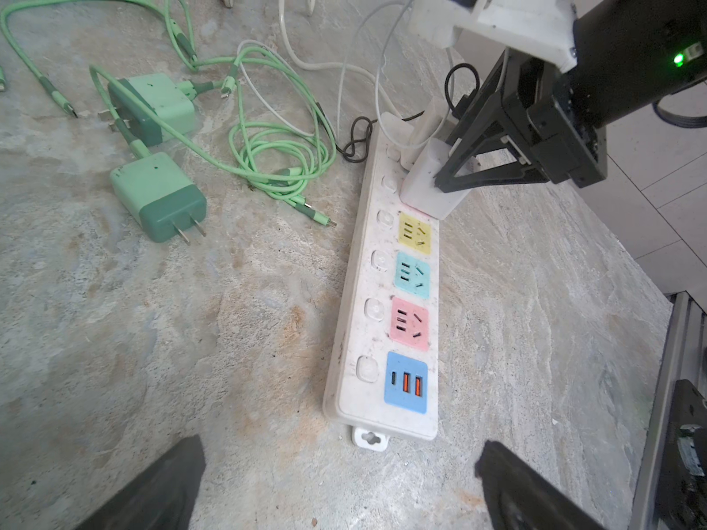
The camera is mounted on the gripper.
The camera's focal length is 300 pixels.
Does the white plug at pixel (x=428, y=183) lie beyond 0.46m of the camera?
No.
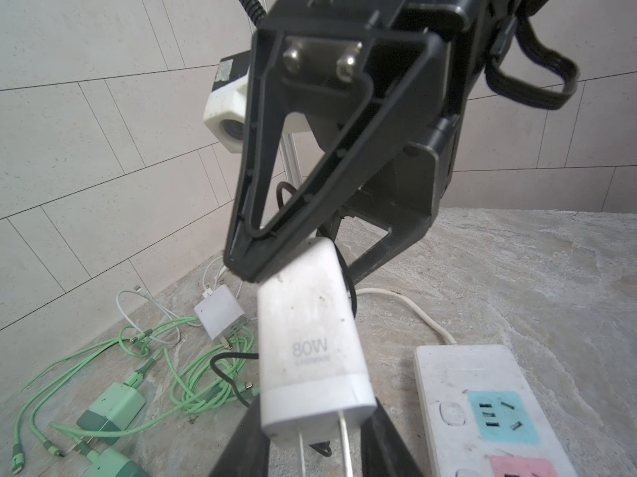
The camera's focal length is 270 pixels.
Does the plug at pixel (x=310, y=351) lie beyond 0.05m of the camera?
Yes.
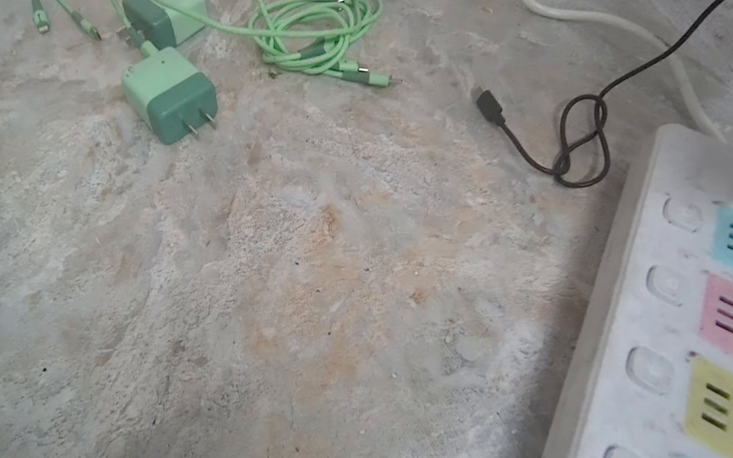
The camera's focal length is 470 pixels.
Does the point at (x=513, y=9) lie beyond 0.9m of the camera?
No.
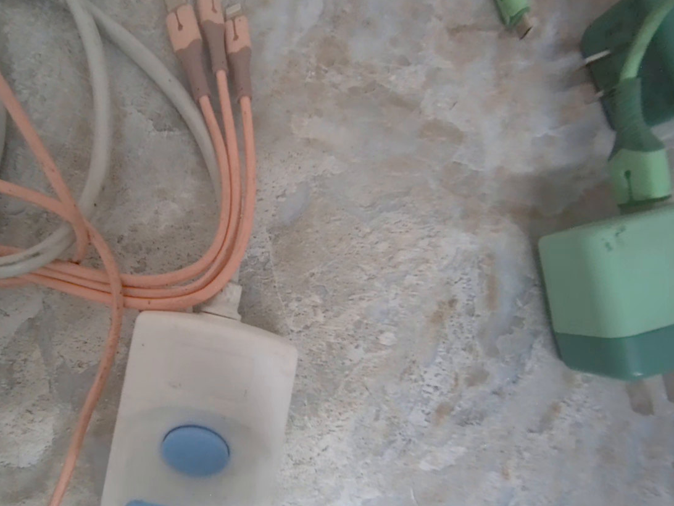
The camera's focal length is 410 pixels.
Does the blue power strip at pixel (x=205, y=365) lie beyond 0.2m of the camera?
No.
